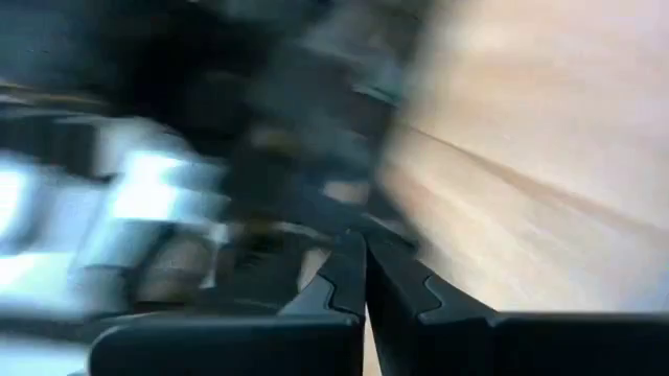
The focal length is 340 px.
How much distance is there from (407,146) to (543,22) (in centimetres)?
18.7

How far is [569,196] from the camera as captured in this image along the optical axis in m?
0.19

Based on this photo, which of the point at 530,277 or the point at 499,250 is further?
the point at 499,250

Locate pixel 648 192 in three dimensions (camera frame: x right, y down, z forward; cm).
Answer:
(13.9, 0.2, 15.0)

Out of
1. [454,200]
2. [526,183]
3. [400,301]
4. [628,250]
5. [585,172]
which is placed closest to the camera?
[400,301]

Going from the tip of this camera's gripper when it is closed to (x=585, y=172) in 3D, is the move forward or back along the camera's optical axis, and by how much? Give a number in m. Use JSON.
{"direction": "forward", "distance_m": 0.071}

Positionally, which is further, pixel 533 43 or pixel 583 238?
pixel 533 43

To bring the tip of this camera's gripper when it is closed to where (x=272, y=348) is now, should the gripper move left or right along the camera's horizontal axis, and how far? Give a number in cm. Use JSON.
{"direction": "left", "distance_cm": 1.7}

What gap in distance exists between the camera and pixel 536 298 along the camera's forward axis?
18.9cm

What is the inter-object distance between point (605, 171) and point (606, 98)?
0.136 ft

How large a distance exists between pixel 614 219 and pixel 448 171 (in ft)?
0.50

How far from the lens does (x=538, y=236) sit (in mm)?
197

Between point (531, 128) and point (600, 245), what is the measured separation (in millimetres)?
91

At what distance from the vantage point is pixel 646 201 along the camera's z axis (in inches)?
5.90

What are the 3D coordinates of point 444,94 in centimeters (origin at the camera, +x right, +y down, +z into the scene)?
(11.2, -9.7, 34.8)

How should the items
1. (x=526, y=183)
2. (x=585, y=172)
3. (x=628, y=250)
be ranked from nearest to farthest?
(x=628, y=250), (x=585, y=172), (x=526, y=183)

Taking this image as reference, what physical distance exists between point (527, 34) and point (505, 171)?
10.6 cm

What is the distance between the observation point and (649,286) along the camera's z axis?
14.1 cm

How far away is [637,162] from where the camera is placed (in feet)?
0.52

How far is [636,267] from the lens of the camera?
147 mm

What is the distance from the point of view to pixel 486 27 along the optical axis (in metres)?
0.31

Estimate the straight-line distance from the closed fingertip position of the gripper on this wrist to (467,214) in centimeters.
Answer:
18.1

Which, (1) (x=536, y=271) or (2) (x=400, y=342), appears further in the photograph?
(1) (x=536, y=271)

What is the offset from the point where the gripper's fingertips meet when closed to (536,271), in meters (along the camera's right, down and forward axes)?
(0.105, 0.029, 0.084)

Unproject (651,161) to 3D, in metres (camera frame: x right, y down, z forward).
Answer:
(0.143, -0.012, 0.152)

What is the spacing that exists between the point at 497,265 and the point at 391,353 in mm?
176

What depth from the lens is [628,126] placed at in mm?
165
